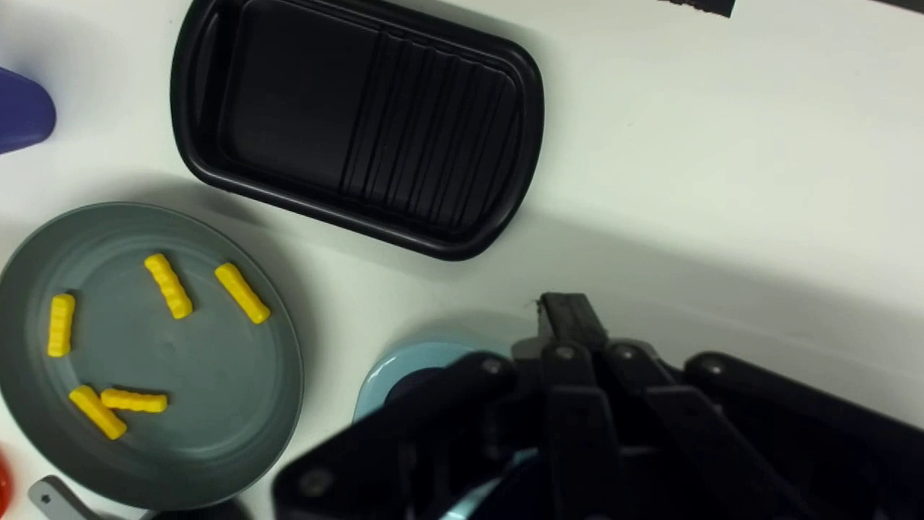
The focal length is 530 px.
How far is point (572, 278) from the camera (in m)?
0.401
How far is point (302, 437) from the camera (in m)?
0.448
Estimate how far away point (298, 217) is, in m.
0.408
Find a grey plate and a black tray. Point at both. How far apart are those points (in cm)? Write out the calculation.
Grey plate: at (193, 452), depth ~ 44.8 cm
Black tray: at (357, 107), depth ~ 38.7 cm
Offset in the image plane ~ 31.3 cm
Depth offset = 44.8 - 38.7 = 6.1 cm
Straight-line distance = sqrt(offset in the image plane**2 + depth offset**2) = sqrt(31.3**2 + 6.1**2) = 31.9 cm
